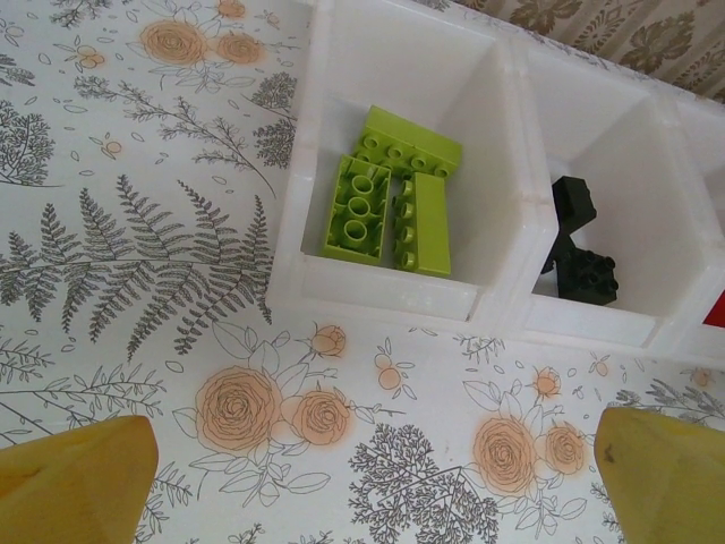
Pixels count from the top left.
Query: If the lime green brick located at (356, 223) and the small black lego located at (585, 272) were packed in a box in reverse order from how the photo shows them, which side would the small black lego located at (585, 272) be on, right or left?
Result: Left.
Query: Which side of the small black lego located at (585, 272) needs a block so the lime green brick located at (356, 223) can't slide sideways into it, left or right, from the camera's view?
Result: Left.
